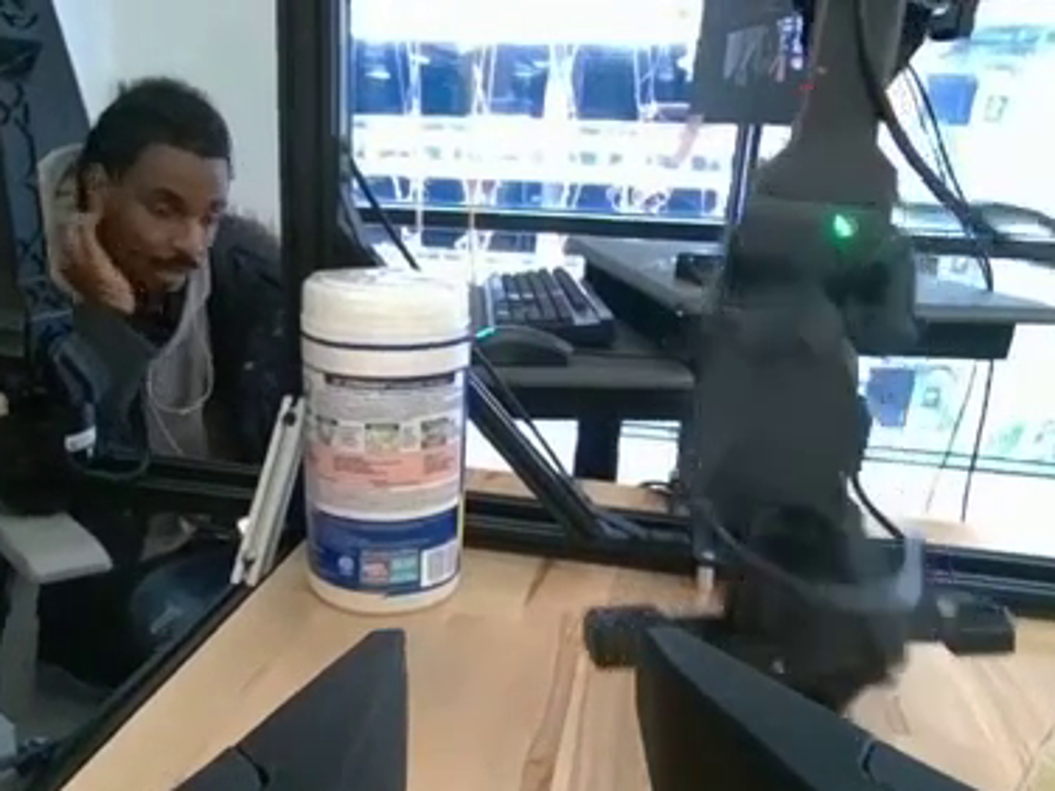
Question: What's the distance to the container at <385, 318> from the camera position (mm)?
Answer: About 537 millimeters

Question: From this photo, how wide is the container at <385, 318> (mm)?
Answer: About 98 millimeters

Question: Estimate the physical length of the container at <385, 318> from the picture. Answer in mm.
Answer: About 217 millimeters

